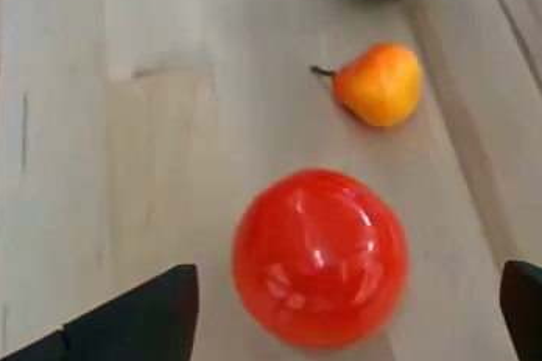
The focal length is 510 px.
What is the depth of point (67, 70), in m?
0.218
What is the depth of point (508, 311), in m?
0.106
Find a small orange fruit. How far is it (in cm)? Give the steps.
Pixel: (376, 86)
Opposite edges: (337, 102), (420, 72)
Apparent size = sqrt((420 - 337)**2 + (102 - 72)**2) = 88 px
True size ~ 3.4 cm
Depth = focal length * true size / apparent size = 510 * 3.4 / 88 = 19.7 cm
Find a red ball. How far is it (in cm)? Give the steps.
Pixel: (318, 257)
Opposite edges: (320, 170), (320, 349)
Apparent size = 349 - 170 = 179 px
True size ~ 5.2 cm
Depth = focal length * true size / apparent size = 510 * 5.2 / 179 = 14.8 cm
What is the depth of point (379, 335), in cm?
17.5
